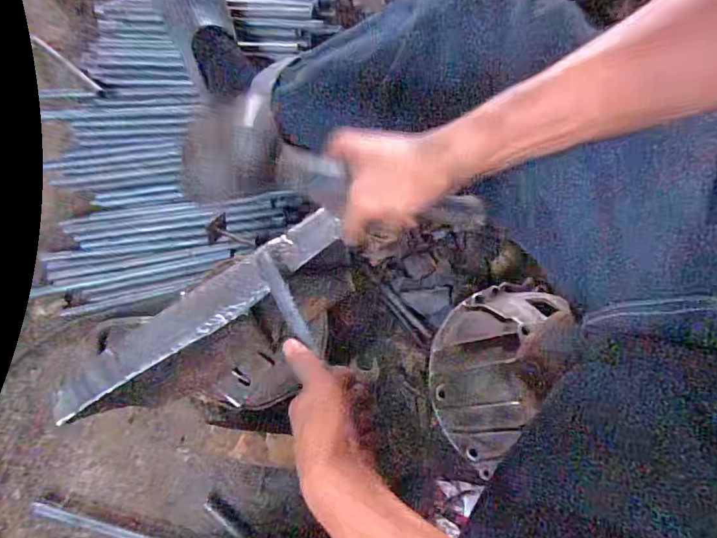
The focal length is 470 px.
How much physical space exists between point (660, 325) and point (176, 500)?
2.186 feet

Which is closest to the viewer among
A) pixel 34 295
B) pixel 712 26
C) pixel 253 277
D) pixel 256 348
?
pixel 712 26

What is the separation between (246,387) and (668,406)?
1.434 feet

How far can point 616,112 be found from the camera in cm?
29.8

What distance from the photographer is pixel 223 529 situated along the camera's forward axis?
672 mm

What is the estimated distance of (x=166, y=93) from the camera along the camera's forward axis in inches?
32.64

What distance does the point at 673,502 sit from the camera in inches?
10.86

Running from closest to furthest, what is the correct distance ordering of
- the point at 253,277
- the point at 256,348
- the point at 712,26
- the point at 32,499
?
the point at 712,26 < the point at 253,277 < the point at 256,348 < the point at 32,499

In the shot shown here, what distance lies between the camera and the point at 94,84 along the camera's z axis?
0.830 meters

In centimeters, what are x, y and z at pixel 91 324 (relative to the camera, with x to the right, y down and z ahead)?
(-42.7, 8.9, 76.6)

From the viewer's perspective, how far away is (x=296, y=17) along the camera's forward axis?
86.6cm

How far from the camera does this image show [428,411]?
2.492 ft

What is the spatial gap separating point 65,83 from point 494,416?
92.6 centimetres

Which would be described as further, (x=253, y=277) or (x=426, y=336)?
(x=426, y=336)

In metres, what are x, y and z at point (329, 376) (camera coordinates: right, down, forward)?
(-0.023, 0.086, 0.377)

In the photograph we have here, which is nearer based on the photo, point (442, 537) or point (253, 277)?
point (442, 537)

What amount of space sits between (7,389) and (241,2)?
0.743 metres

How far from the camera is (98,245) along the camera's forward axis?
805 mm

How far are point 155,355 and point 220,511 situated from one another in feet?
1.220

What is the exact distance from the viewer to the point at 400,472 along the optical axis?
29.00 inches

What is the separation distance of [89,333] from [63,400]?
1.251ft

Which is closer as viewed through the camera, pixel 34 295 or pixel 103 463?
pixel 103 463

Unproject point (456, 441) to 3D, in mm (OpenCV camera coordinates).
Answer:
(153, 270, 737)
